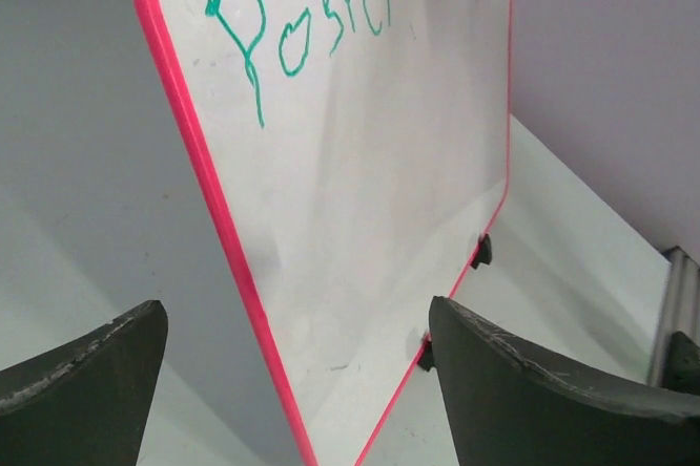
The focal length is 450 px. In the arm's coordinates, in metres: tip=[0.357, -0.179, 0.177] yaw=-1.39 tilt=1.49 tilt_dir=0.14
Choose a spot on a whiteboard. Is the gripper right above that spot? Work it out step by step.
Whiteboard: pixel (340, 94)
Spot straight below the gripper: (193, 431)
Error right in the picture: about 0.019 m
Error up in the picture: about 0.113 m
Picture right, in the arm's axes = (cos(yaw), sin(yaw)) = (cos(-1.39), sin(-1.39)) = (0.180, -0.984)
Picture up, in the arm's axes = (-sin(yaw), cos(yaw)) = (0.984, 0.180)
Move = error right * picture right + error up * picture up = 0.019 * (0.180, -0.984) + 0.113 * (0.984, 0.180) = (0.115, 0.002) m
New position = tip + move = (0.357, -0.179) + (0.115, 0.002) = (0.472, -0.177) m
Length of the move = sqrt(0.115^2 + 0.002^2) = 0.115 m
Lined up (within 0.02 m)? 0.115 >= 0.02, so no
